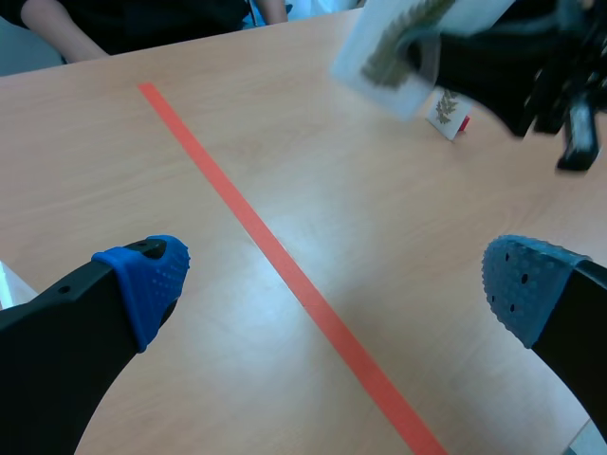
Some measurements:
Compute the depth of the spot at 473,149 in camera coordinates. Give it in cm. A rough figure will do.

The depth is 46 cm.

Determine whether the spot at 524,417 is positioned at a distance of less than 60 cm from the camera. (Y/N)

Y

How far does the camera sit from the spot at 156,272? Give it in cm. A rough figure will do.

It's about 9 cm away.

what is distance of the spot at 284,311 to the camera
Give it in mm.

It's about 311 mm away.

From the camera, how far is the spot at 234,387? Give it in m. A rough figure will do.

Around 0.27 m.

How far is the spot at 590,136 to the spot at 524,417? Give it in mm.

Roughly 226 mm.

